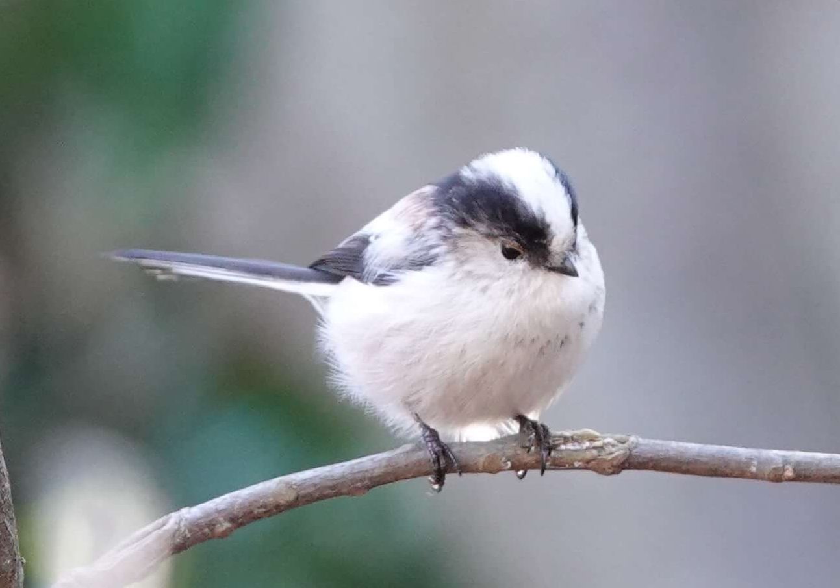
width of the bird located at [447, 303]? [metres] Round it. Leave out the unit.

0.07

